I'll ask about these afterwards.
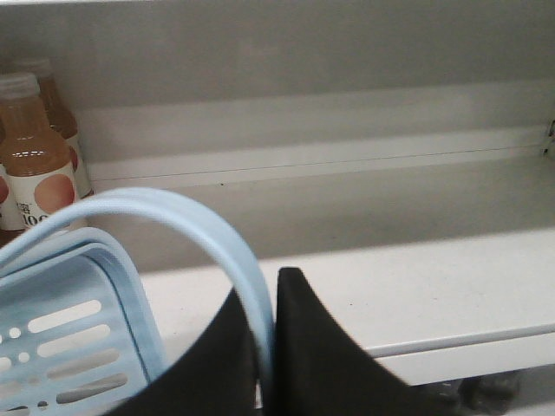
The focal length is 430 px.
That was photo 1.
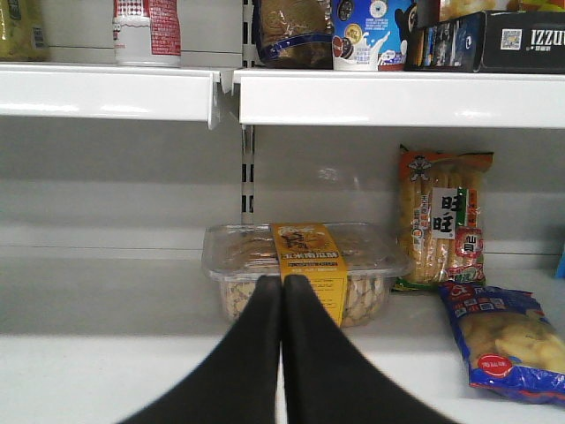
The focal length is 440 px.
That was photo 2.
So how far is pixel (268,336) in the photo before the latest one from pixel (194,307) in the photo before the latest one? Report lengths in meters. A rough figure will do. 0.32 m.
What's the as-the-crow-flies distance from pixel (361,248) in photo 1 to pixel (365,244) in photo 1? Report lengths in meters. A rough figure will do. 0.01 m.
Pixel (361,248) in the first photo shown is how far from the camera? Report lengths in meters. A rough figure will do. 0.49 m.
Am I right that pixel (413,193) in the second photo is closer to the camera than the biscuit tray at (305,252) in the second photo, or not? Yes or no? No.
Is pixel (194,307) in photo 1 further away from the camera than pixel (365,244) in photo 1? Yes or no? No.
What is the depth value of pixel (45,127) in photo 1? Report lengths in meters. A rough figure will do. 0.43 m.
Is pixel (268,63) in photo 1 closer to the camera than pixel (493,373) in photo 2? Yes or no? No.
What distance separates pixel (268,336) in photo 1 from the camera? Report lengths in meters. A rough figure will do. 0.09 m.
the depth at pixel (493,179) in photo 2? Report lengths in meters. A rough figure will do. 0.66 m.
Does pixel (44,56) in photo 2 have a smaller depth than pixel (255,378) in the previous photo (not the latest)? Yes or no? No.
